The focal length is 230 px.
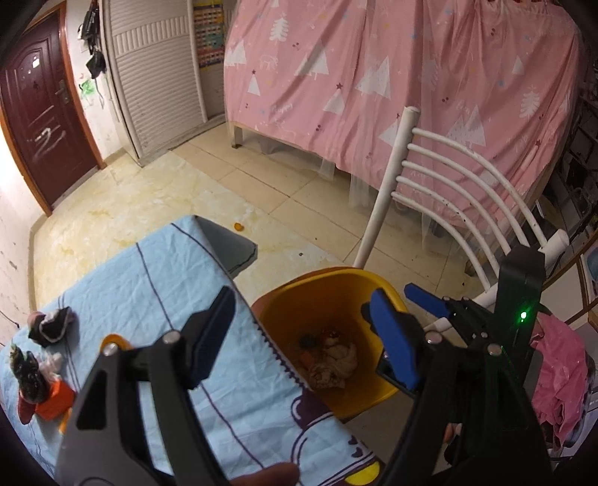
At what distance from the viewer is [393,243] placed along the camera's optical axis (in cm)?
121.4

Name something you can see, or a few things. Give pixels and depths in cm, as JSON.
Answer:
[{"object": "yellow bin", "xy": [295, 299], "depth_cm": 36.0}, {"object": "pink curtain", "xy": [373, 74], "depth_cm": 87.2}, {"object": "blue tablecloth", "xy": [149, 284], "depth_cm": 20.9}]

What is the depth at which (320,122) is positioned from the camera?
1.155 meters

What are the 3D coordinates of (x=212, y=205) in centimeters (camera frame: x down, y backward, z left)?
(-19.0, -134.1, 55.8)

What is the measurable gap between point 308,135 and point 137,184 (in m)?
1.394

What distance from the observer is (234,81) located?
1.277 metres

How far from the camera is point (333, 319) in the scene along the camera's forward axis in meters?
0.453

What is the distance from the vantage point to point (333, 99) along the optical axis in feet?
3.441

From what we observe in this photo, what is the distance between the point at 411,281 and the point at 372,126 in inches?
31.61

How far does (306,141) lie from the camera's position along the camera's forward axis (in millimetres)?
1272

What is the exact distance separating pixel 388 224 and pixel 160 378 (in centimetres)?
136.5

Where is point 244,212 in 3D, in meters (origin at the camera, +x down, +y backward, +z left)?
(-0.136, -1.310, 0.338)

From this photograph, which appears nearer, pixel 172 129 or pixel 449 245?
pixel 449 245

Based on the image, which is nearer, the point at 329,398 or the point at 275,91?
the point at 329,398

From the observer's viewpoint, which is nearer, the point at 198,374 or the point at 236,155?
the point at 198,374

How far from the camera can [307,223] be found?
1280mm

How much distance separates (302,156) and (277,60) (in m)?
0.724

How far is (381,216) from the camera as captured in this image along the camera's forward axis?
0.492m
